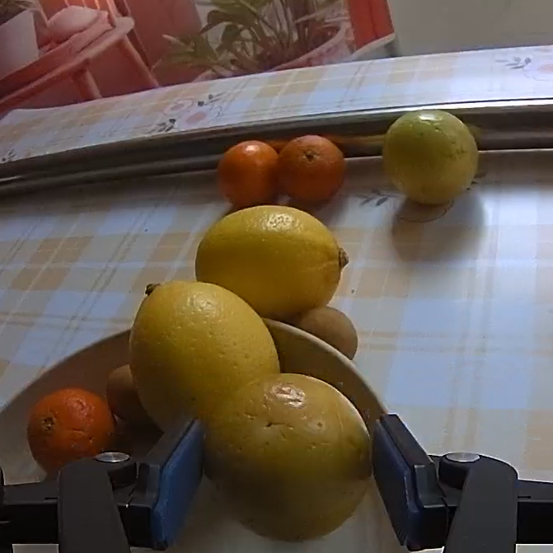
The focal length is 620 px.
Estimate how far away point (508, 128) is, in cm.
30.9
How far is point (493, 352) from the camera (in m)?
0.237
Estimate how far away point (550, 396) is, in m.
0.214
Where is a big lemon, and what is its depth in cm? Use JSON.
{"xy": [286, 452], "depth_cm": 12.7}
